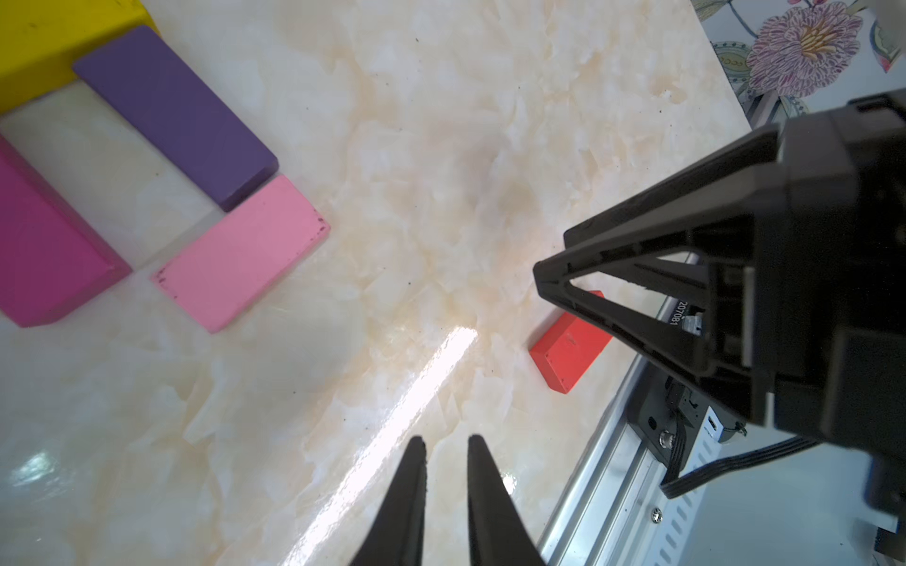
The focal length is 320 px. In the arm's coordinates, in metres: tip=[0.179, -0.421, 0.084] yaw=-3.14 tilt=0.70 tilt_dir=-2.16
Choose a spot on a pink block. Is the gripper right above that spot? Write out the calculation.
Pink block: at (230, 264)
Where the gripper would land: (388, 396)
Gap right in the image ≈ -0.067 m
Gap up in the image ≈ 0.057 m
Image right, in the arm's axes = (cos(yaw), sin(yaw)) = (cos(-3.14), sin(-3.14)) = (-1.000, -0.002)
Image up, in the arm's axes = (-sin(yaw), cos(yaw)) = (0.002, -1.000)
Move = gap right * image right + gap up * image up = -0.067 * (-1.000, -0.002) + 0.057 * (0.002, -1.000) = (0.067, -0.057) m
Goal = tip + move = (0.179, -0.421) + (0.067, -0.057) = (0.246, -0.478) m
Distance to move = sqrt(0.067^2 + (-0.057)^2) = 0.088 m
Lined up (within 0.02 m)? 0.088 >= 0.02, so no
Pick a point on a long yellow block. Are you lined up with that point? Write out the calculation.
Long yellow block: at (89, 22)
Where the gripper would land: (388, 396)
Gap right in the image ≈ -0.111 m
Gap up in the image ≈ 0.133 m
Image right, in the arm's axes = (cos(yaw), sin(yaw)) = (cos(-3.14), sin(-3.14)) = (-1.000, -0.002)
Image up, in the arm's axes = (-sin(yaw), cos(yaw)) = (0.002, -1.000)
Move = gap right * image right + gap up * image up = -0.111 * (-1.000, -0.002) + 0.133 * (0.002, -1.000) = (0.111, -0.133) m
Goal = tip + move = (0.179, -0.421) + (0.111, -0.133) = (0.290, -0.554) m
Distance to move = sqrt(0.111^2 + (-0.133)^2) = 0.173 m
Lined up (within 0.02 m)? 0.173 >= 0.02, so no
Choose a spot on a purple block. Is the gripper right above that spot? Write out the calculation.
Purple block: at (133, 71)
Where the gripper would land: (388, 396)
Gap right in the image ≈ -0.099 m
Gap up in the image ≈ 0.121 m
Image right, in the arm's axes = (cos(yaw), sin(yaw)) = (cos(-3.14), sin(-3.14)) = (-1.000, -0.002)
Image up, in the arm's axes = (-sin(yaw), cos(yaw)) = (0.002, -1.000)
Move = gap right * image right + gap up * image up = -0.099 * (-1.000, -0.002) + 0.121 * (0.002, -1.000) = (0.099, -0.121) m
Goal = tip + move = (0.179, -0.421) + (0.099, -0.121) = (0.278, -0.542) m
Distance to move = sqrt(0.099^2 + (-0.121)^2) = 0.156 m
Lined up (within 0.02 m)? 0.156 >= 0.02, so no
